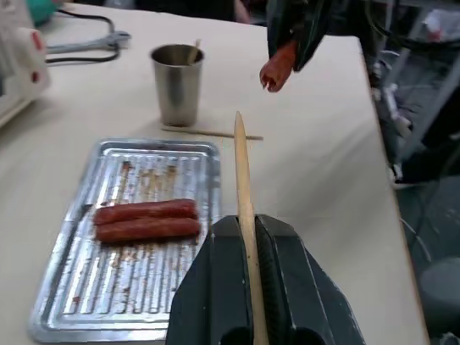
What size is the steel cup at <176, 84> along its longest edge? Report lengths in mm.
I'd guess 98 millimetres.
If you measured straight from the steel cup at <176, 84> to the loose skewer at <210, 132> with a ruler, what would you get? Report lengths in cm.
About 7.2 centimetres, straight-line.
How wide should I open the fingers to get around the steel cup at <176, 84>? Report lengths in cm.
I'd say 5.2 centimetres.
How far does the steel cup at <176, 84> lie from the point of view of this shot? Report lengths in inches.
Close to 14.6 inches.
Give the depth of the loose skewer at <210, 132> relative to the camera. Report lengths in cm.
That's 41.3 centimetres.
